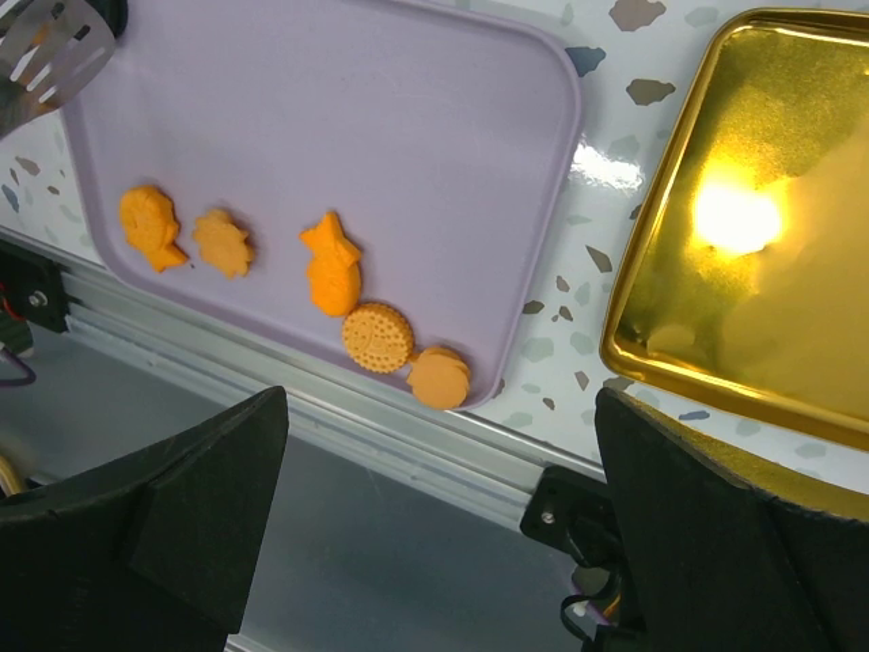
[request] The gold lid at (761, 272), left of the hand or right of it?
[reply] I'd say right.
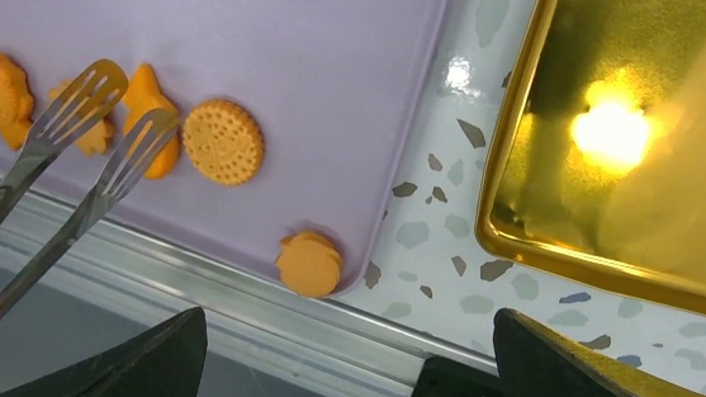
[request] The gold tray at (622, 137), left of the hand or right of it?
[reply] I'd say right.
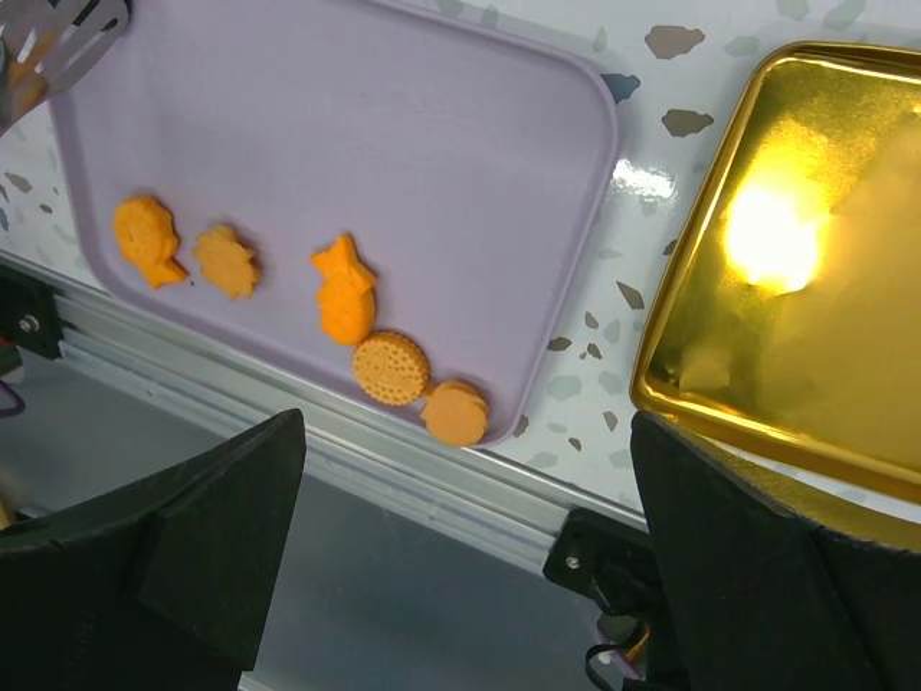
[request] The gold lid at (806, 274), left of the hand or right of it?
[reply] I'd say right.
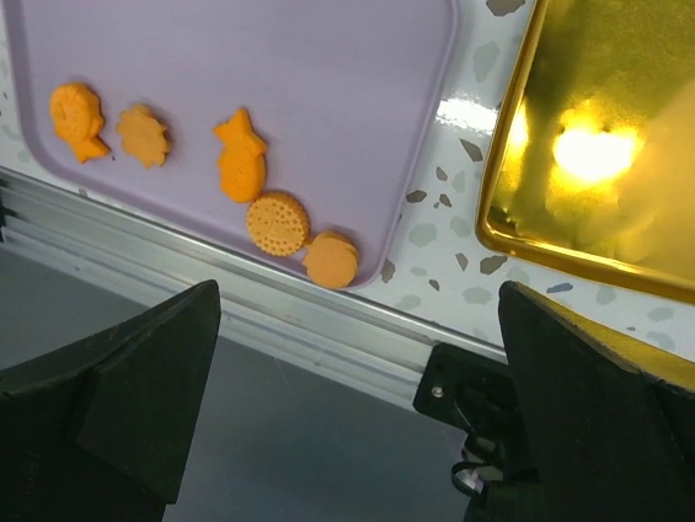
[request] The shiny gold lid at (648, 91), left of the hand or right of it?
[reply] I'd say right.
